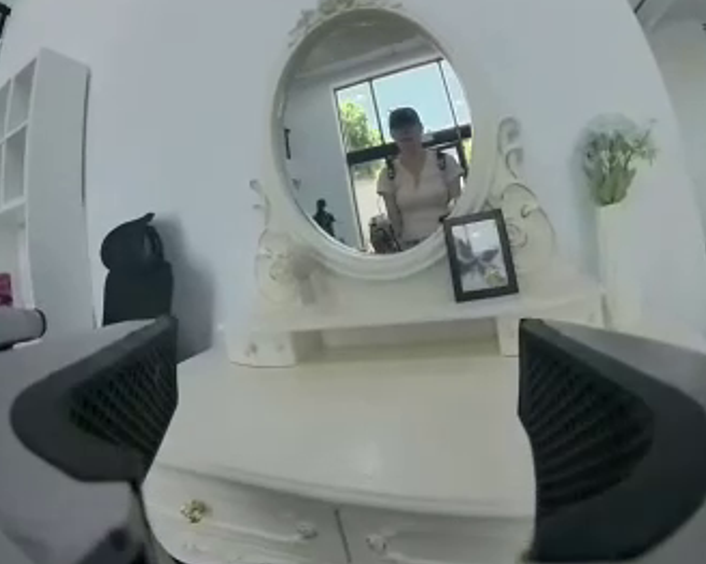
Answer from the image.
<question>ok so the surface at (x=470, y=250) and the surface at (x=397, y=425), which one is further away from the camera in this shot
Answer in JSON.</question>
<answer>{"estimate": "surface at (x=470, y=250)"}</answer>
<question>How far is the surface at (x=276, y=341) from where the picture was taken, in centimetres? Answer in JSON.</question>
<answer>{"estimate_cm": 68.0}</answer>
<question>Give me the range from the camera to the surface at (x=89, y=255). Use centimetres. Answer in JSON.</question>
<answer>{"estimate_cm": 112.5}</answer>
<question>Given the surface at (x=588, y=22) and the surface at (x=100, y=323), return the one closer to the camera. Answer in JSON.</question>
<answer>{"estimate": "surface at (x=588, y=22)"}</answer>
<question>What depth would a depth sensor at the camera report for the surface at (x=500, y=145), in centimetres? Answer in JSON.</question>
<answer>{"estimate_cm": 56.3}</answer>
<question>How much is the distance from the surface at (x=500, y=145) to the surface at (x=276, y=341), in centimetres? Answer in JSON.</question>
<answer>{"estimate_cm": 59.3}</answer>
